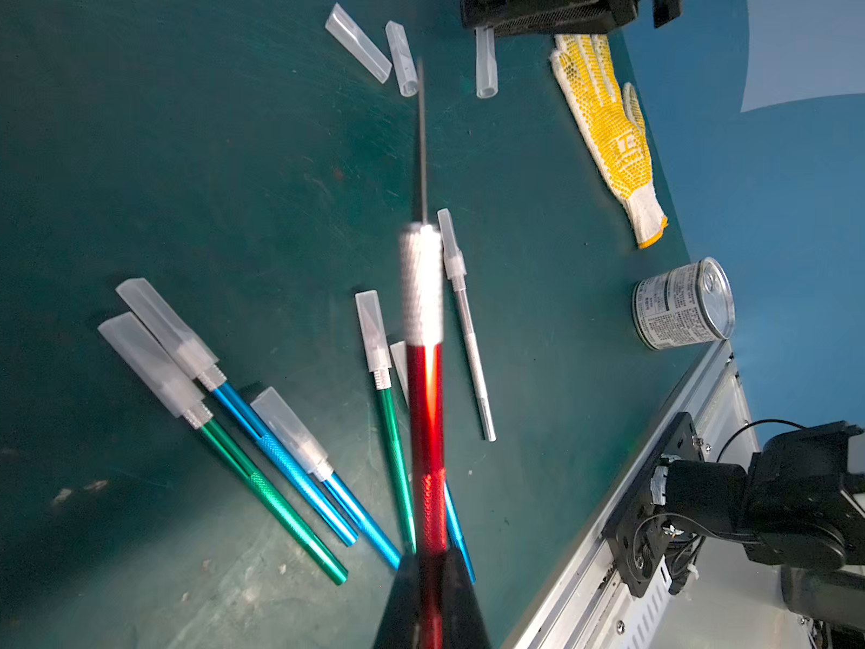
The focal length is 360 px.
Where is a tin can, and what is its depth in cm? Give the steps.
Pixel: (685, 306)
Edge pixels: (677, 268), (688, 345)
Size in pixels = √((688 - 677)² + (345 - 268)²) = 78 px
True size ≈ 7.1 cm
Depth = focal length · true size / size in pixels = 360 · 7.1 / 78 = 32.8 cm
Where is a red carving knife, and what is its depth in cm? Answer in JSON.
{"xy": [425, 421], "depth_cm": 7.7}
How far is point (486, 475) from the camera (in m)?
0.233
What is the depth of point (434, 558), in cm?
8.4
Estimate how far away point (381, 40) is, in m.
0.221
